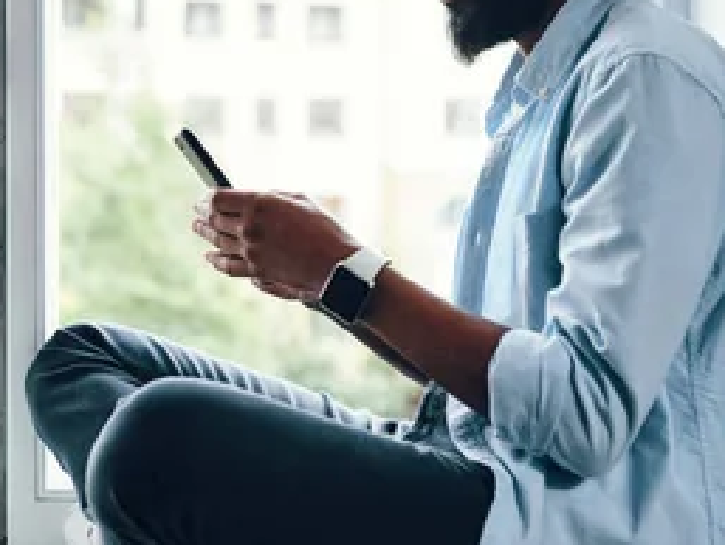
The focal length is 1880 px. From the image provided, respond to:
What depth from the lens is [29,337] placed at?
201cm

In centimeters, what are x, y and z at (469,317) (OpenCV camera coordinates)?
(9, 4, 153)

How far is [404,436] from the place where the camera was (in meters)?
1.76

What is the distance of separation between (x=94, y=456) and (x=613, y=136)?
492mm

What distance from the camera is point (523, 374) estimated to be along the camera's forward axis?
147cm

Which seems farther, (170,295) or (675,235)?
(170,295)

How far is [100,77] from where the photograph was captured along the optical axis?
2033mm

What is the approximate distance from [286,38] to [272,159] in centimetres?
13

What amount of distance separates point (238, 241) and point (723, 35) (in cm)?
59

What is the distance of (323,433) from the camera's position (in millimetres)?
1527

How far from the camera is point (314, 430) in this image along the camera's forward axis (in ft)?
5.00

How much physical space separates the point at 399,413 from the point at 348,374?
71mm

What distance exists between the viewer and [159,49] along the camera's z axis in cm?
204

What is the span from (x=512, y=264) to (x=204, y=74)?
53 centimetres

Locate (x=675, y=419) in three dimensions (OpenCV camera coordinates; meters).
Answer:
(0.26, 0.12, 1.60)

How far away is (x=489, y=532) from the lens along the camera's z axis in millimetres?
1521

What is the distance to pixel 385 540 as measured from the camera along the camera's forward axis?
1.52 metres

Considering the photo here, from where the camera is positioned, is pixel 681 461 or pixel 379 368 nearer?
pixel 681 461

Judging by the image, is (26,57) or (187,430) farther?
(26,57)

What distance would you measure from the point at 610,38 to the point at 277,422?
1.40ft

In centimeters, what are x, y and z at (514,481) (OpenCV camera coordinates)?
(12, 17, 155)
